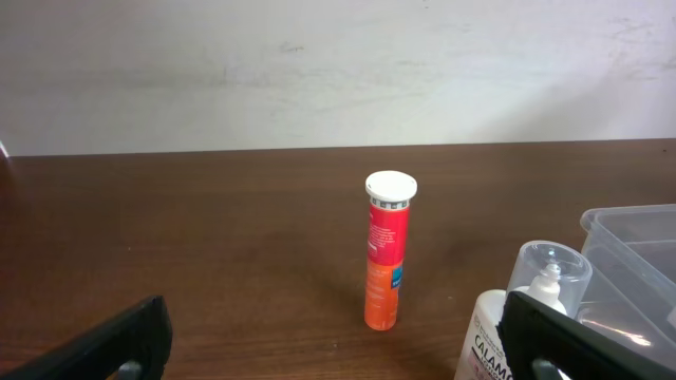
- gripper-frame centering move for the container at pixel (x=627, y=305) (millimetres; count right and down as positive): [204, 106]
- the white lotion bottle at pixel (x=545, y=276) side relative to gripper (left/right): right
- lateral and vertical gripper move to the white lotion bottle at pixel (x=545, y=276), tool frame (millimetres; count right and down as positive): [104, 41]
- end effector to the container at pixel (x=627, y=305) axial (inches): 4
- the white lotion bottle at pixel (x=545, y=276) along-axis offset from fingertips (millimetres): 64
